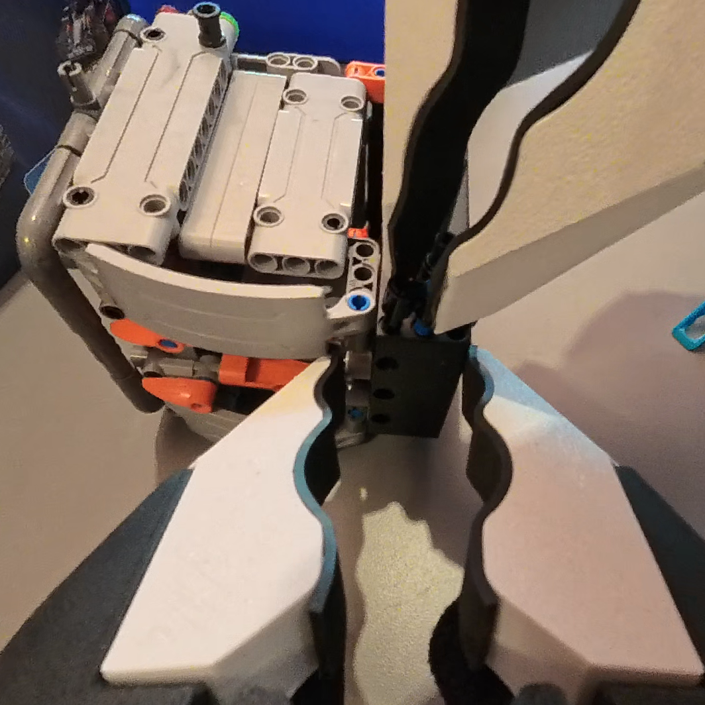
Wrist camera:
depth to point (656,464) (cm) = 17.1
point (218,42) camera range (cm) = 16.4
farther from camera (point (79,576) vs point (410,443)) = point (410,443)
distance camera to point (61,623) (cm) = 6.8
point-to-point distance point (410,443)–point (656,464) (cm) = 8.6
